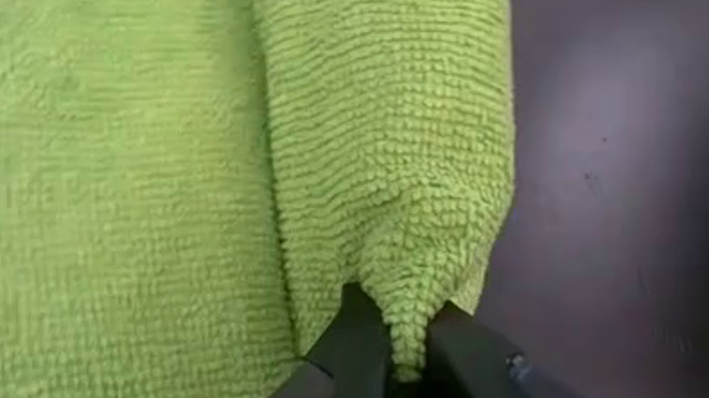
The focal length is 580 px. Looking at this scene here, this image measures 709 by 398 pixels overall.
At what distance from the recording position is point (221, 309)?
4.57 inches

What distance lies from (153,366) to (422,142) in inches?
2.59

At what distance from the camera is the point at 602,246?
17.1 cm

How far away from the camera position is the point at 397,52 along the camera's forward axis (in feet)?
0.371

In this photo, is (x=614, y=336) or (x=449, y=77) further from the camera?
(x=614, y=336)

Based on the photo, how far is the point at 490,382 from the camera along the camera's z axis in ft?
0.221

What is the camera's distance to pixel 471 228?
104 mm

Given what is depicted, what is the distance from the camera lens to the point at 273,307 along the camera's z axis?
121mm

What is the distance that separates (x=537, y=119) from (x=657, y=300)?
6.5cm

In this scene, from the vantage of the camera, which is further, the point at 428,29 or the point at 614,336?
the point at 614,336

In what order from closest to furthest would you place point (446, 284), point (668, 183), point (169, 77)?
point (446, 284), point (169, 77), point (668, 183)

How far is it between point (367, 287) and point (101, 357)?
0.051 meters

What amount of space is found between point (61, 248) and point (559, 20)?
0.533 ft

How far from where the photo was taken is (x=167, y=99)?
125mm

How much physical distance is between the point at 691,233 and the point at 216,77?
0.159 m

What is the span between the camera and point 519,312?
0.150m

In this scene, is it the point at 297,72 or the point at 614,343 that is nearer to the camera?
the point at 297,72

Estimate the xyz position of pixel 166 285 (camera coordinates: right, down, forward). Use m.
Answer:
(-0.037, 0.017, 0.113)

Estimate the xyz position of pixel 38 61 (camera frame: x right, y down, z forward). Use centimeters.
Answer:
(-6.4, -2.8, 11.6)

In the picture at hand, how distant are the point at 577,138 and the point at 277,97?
0.326 ft

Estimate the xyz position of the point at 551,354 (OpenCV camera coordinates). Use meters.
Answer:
(0.051, 0.041, 0.151)

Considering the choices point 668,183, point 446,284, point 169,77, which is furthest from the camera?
point 668,183

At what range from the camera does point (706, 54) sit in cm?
22.8
